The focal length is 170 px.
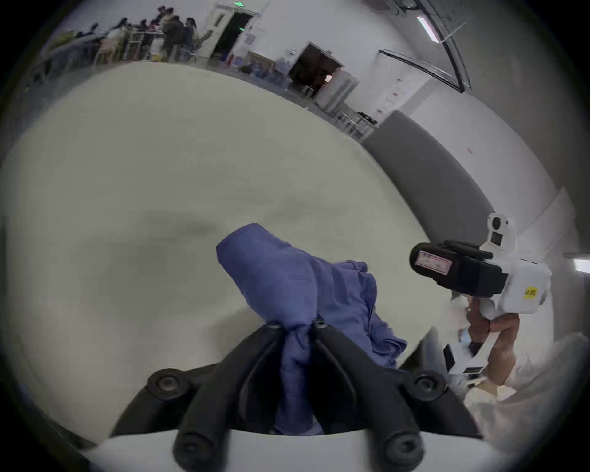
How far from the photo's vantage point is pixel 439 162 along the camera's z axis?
863 millimetres

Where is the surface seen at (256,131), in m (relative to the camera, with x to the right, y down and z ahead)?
(-0.113, -0.308, 0.449)

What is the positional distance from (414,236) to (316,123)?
87.1cm

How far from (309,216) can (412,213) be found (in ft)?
3.49

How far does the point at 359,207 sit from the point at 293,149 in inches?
11.00

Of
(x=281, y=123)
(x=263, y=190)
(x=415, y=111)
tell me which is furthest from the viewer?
(x=415, y=111)

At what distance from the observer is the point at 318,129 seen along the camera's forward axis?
33.64 inches

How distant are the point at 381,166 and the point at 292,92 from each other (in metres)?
5.80

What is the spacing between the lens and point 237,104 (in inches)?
19.88

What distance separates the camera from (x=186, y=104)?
351 millimetres

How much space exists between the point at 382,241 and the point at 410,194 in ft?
2.85

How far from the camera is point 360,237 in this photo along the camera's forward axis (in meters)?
0.43

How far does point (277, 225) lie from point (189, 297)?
181mm

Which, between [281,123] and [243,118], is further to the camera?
[281,123]

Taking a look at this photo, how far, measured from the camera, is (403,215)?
849 mm

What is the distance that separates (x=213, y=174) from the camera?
0.910 ft

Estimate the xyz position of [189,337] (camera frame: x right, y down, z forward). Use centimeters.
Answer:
(-11.1, 10.6, 14.3)

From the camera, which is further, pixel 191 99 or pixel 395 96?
pixel 395 96

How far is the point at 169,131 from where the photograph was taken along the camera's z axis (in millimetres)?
267

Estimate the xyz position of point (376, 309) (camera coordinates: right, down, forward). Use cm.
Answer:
(16.8, 15.2, 31.9)

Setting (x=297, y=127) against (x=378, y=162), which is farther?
(x=378, y=162)

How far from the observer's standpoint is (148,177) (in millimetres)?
200

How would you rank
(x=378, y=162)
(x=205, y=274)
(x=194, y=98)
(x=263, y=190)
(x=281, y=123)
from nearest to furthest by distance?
(x=205, y=274), (x=263, y=190), (x=194, y=98), (x=281, y=123), (x=378, y=162)
